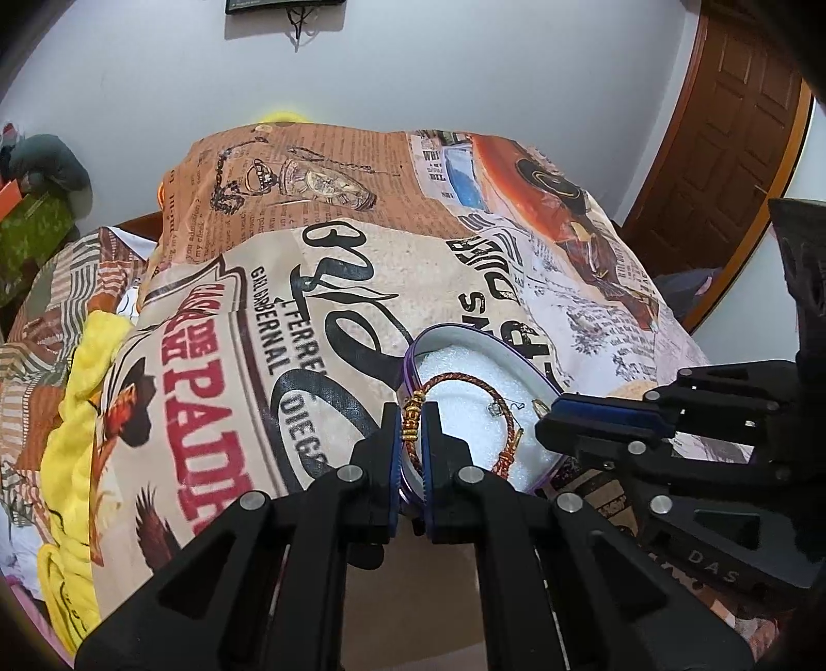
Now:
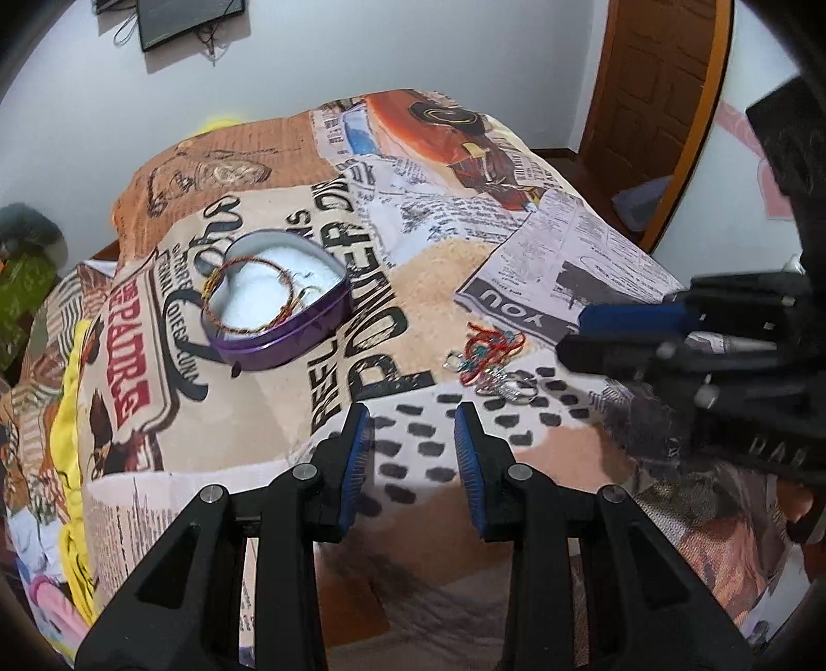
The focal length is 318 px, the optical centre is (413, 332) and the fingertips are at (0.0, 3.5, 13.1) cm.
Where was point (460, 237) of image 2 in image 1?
[641, 377]
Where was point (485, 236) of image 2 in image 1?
[648, 372]
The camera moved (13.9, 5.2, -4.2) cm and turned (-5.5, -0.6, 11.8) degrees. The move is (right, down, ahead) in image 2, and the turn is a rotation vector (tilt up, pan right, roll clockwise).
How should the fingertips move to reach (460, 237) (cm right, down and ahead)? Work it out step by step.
In image 1: (641, 377)
Lens distortion: too large to triangulate
Depth: about 23.5 cm
Right of the camera: about 3.6 cm
Down from the camera: about -7.4 cm
From the fingertips = (right, down, depth) - fingertips = (3.6, -7.4, 23.5) - (0.0, 3.5, 13.1) = (3.6, -10.9, 10.4) cm
Between the fingers? no
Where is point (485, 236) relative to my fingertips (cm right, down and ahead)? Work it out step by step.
In image 1: (648, 372)
Lens distortion: too large to triangulate
Depth: about 25.2 cm
Right of the camera: about 5.9 cm
Down from the camera: about -8.1 cm
From the fingertips = (right, down, depth) - fingertips = (5.9, -8.1, 25.2) - (0.0, 3.5, 13.1) = (5.9, -11.6, 12.1) cm
Between the fingers? no
